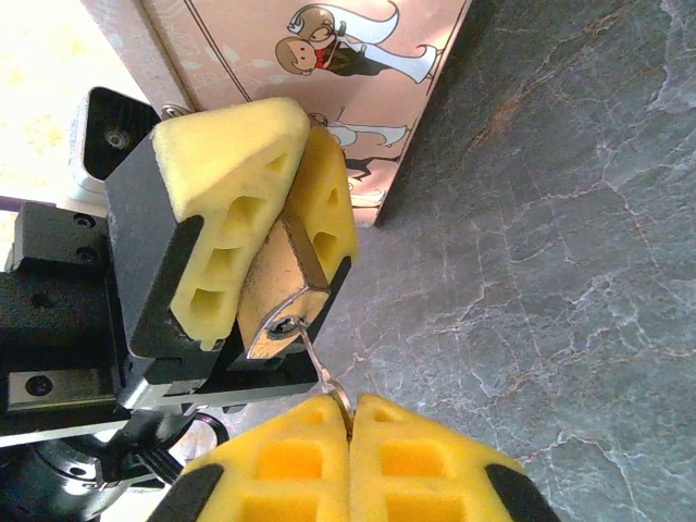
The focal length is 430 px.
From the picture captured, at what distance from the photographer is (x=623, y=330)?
0.118 meters

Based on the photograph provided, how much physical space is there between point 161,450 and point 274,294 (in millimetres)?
94

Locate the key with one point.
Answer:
(317, 364)

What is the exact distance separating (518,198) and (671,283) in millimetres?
62

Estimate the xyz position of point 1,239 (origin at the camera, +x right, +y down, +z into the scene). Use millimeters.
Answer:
(-488, -25, 586)

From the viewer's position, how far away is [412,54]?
0.106 m

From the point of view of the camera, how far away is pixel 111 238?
118mm

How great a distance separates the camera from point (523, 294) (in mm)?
150

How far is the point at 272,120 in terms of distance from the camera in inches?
4.13

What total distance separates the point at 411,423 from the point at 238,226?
60 mm

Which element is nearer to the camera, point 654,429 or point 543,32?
point 654,429

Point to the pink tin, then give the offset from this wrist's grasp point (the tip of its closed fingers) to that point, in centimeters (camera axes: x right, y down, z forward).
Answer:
[327, 56], offset (-0.7, -8.6, 1.3)

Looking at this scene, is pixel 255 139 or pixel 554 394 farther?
pixel 554 394

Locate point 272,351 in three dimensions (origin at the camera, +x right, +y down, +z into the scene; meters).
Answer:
(-0.021, 0.025, 0.111)

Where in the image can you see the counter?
(566,273)

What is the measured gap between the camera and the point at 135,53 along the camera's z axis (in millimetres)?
103

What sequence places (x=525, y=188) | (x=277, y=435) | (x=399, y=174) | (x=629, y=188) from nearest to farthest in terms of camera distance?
(x=277, y=435) → (x=629, y=188) → (x=525, y=188) → (x=399, y=174)

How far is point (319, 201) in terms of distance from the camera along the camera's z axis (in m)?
0.113

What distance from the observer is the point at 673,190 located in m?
0.113

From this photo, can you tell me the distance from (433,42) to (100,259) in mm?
115

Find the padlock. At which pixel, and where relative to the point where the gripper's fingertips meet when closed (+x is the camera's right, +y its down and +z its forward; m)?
[280, 285], offset (-0.018, -0.029, 0.008)
